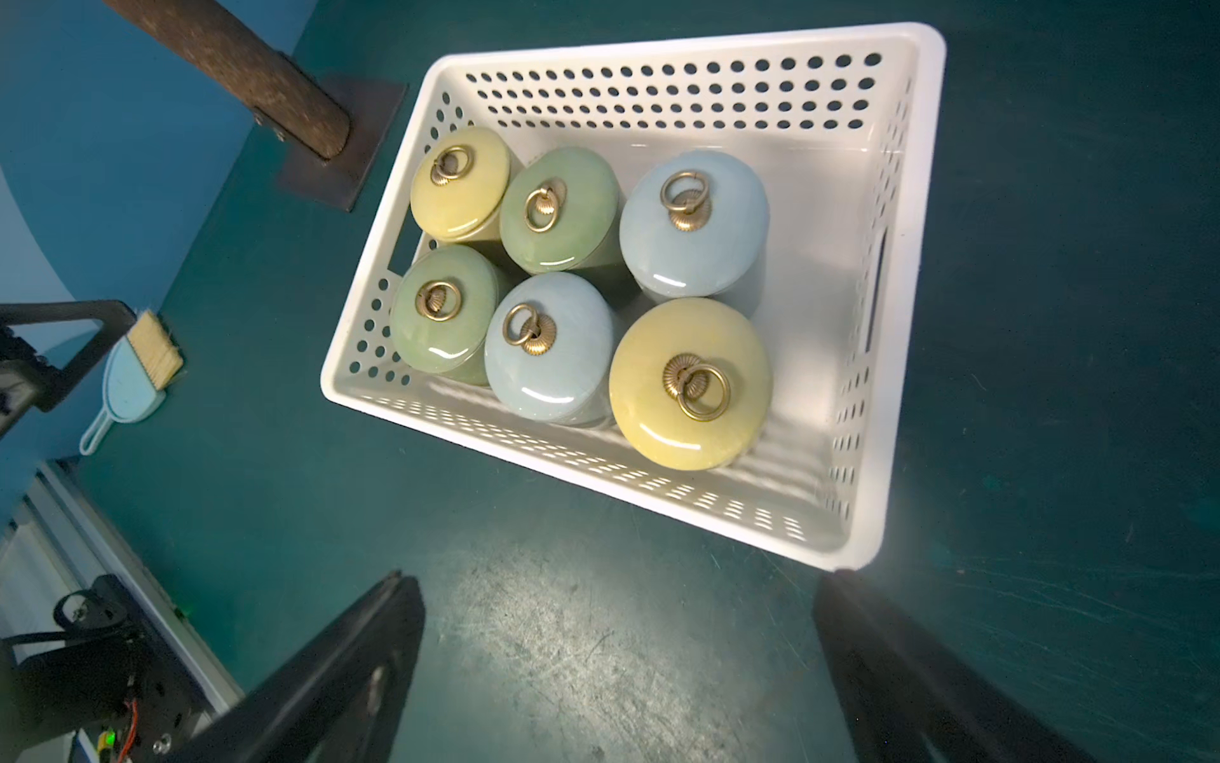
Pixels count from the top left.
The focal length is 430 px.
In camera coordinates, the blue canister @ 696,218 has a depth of 22.2 centimetres.
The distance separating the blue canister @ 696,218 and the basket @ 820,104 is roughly 13.2 centimetres.
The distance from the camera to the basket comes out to 27.2 centimetres.
